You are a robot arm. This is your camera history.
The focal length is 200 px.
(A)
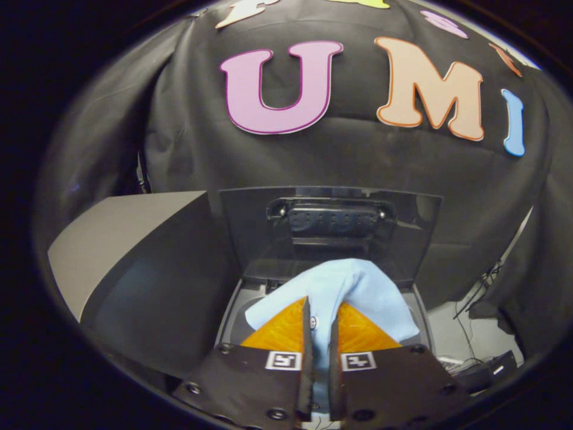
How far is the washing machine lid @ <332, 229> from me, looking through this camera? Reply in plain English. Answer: The distance between the camera and the washing machine lid @ <332, 229> comes out to 28.0 centimeters.
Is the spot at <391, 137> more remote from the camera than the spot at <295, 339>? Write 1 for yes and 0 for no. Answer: 1
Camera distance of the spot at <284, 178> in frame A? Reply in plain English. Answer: From the look of it, the spot at <284, 178> in frame A is 48.8 centimeters from the camera.
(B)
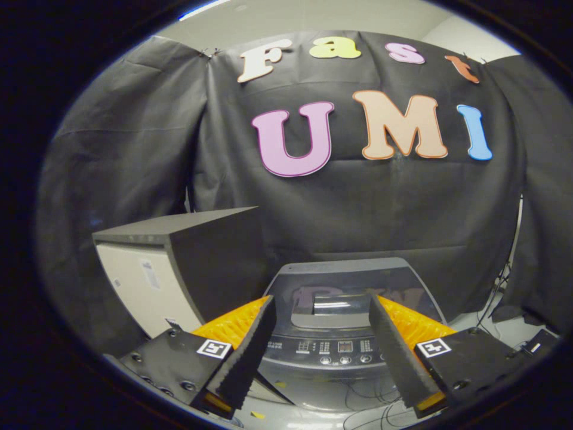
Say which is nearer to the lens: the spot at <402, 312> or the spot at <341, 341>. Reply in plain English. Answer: Of the spot at <341, 341> and the spot at <402, 312>, the one nearer the lens is the spot at <402, 312>.
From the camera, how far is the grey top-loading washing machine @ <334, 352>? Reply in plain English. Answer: Measured from the camera, the grey top-loading washing machine @ <334, 352> is 21.7 centimeters away.
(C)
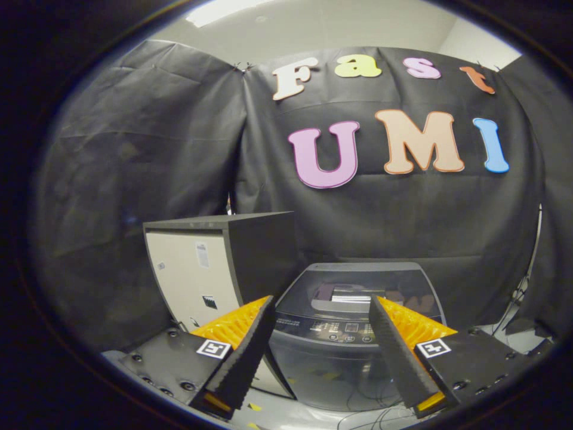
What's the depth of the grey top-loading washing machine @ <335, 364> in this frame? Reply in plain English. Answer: The range from the camera to the grey top-loading washing machine @ <335, 364> is 23.9 centimeters.
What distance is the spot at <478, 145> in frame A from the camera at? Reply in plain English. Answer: The distance between the camera and the spot at <478, 145> in frame A comes out to 28.3 centimeters.
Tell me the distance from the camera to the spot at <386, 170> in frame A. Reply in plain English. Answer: The spot at <386, 170> in frame A has a depth from the camera of 39.8 centimeters.
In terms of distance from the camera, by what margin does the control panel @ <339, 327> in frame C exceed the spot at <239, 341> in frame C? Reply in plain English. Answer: The control panel @ <339, 327> in frame C is farther from the camera than the spot at <239, 341> in frame C by 21.3 centimeters.
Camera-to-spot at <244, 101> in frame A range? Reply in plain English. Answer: The estimated depth of the spot at <244, 101> in frame A from the camera is 39.2 centimeters.
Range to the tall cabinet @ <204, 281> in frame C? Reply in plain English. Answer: The tall cabinet @ <204, 281> in frame C has a depth from the camera of 37.5 centimeters.
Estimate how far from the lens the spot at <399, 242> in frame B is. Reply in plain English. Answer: The spot at <399, 242> in frame B appears at a camera distance of 60.0 centimeters.
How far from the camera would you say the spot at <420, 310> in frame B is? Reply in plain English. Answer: The spot at <420, 310> in frame B appears at a camera distance of 24.9 centimeters.
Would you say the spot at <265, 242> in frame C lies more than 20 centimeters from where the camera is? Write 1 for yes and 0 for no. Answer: 1
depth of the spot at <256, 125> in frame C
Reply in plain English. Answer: The distance between the lens and the spot at <256, 125> in frame C is 82.3 centimeters.
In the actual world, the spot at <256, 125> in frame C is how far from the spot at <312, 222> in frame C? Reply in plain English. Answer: distance from the spot at <256, 125> in frame C to the spot at <312, 222> in frame C is roughly 57.2 centimeters
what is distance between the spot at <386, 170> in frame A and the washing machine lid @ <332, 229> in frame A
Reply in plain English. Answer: Measured point to point, the spot at <386, 170> in frame A and the washing machine lid @ <332, 229> in frame A are 24.8 centimeters apart.
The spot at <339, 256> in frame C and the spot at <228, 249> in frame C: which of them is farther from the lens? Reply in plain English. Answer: Between the spot at <339, 256> in frame C and the spot at <228, 249> in frame C, the object deeper in the scene is the spot at <339, 256> in frame C.
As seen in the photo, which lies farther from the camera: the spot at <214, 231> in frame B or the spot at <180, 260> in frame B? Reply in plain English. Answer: For the spot at <214, 231> in frame B versus the spot at <180, 260> in frame B, the deeper object is the spot at <214, 231> in frame B.
